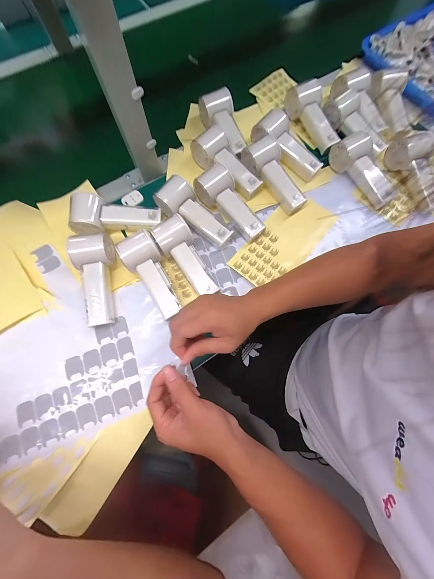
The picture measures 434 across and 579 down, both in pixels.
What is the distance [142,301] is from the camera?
37.3 centimetres

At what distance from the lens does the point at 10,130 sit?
3.078 feet

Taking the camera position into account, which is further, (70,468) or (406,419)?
(70,468)

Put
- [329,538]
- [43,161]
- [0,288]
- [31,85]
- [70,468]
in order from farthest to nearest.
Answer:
[43,161] > [31,85] > [0,288] > [70,468] > [329,538]

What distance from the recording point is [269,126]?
16.90 inches

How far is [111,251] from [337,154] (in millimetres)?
468

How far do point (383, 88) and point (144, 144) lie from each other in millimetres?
547

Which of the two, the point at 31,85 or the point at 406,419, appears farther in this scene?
the point at 31,85

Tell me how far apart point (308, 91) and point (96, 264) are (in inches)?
21.73

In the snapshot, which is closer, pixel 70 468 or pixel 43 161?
pixel 70 468

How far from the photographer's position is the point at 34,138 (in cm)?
100.5

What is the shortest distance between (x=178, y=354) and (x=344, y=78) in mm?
644

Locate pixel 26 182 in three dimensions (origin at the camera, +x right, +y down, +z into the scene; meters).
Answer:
(-0.961, -0.538, 1.124)

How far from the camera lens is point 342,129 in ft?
1.580

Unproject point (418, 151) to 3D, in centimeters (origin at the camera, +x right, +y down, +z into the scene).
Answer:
(39.0, -26.7, 43.2)

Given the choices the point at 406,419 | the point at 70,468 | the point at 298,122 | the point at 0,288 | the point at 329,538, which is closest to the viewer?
the point at 406,419

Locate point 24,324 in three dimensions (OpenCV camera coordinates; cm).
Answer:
(-30.8, 5.6, 35.6)

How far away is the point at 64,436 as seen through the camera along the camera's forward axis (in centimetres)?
32.3

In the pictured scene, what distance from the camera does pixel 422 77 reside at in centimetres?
52.2

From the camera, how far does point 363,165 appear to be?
0.444 meters

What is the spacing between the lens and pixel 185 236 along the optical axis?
1.230 feet

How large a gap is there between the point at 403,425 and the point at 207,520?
1.960 ft

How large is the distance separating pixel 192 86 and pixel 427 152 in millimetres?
647
